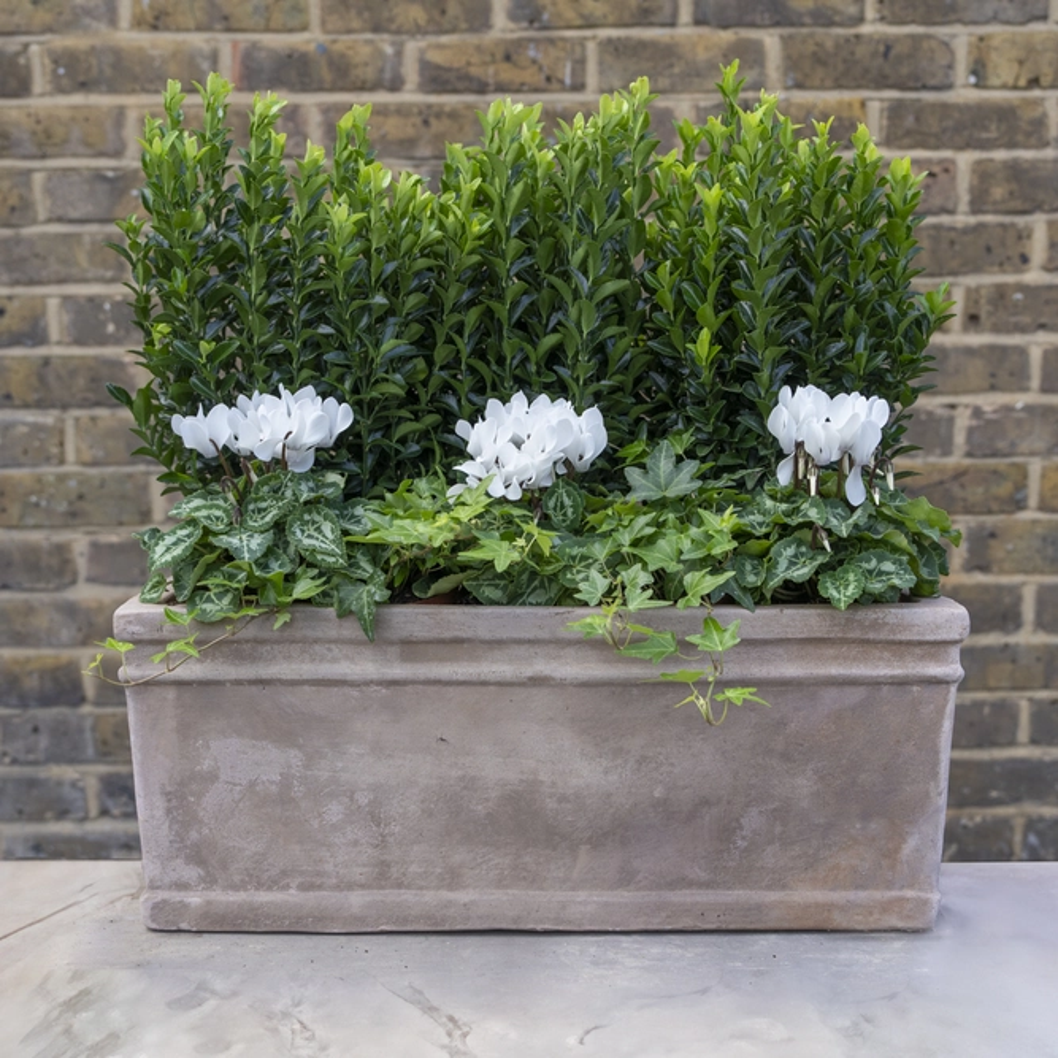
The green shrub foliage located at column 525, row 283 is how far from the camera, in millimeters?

1305 millimeters

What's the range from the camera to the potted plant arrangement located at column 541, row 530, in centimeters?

116.8 centimeters

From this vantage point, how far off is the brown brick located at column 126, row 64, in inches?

65.8 inches

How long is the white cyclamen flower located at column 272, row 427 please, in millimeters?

135 millimeters

